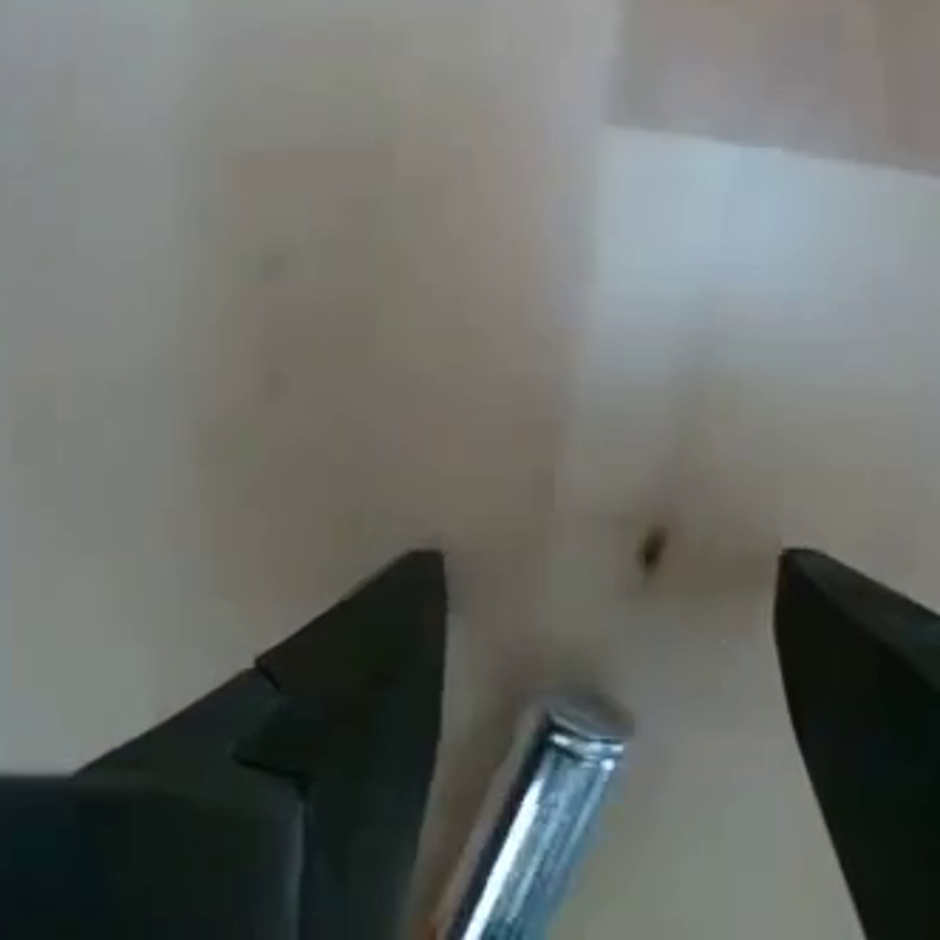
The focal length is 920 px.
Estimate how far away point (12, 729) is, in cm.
10.5
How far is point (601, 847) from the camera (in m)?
0.118
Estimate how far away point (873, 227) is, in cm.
10.4
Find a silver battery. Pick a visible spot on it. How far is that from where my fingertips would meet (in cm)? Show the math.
Where the fingertips would meet: at (612, 592), depth ≈ 10.9 cm
Silver battery: at (550, 785), depth ≈ 11.2 cm
Forward = object depth - fingertip depth = 11.2 - 10.9 = 0.3 cm
Right of the fingertips ≈ -0.7 cm
Down from the fingertips ≈ 2.4 cm
Distance = √(forward² + right² + down²) = √(0.3² + (-0.7)² + 2.4²) = 2.5 cm
